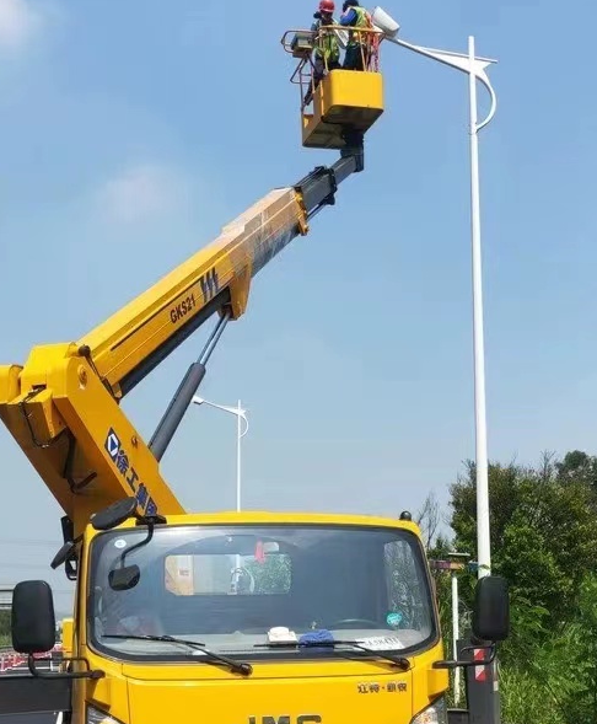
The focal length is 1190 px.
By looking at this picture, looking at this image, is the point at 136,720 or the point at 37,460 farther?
the point at 37,460

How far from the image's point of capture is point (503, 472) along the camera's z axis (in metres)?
30.7

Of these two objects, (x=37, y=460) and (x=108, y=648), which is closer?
(x=108, y=648)

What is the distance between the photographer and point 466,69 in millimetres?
17146

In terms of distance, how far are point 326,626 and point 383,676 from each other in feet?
1.58

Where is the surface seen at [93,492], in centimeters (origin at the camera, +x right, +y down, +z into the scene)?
(-169, 108, 974)

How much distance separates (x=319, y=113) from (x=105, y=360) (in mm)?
4672

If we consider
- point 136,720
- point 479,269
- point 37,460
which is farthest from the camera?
point 479,269

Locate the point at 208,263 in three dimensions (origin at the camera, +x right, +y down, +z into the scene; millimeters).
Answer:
(-892, -967, 11702)

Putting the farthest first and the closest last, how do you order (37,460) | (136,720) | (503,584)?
(37,460), (503,584), (136,720)

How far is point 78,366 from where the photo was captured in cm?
932

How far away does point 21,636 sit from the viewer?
617cm

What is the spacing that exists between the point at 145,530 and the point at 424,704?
1.71m

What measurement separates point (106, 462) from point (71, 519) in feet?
2.46

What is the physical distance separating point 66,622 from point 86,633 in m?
5.24

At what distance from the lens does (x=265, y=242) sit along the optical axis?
1284 centimetres

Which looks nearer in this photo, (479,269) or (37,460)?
(37,460)

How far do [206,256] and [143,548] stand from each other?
5861mm

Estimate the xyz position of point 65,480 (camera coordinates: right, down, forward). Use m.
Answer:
(-1.91, 0.97, 9.65)

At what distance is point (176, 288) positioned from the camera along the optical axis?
36.8 feet

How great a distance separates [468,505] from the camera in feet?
98.3

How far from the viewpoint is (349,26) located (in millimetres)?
13421

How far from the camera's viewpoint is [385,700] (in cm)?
581
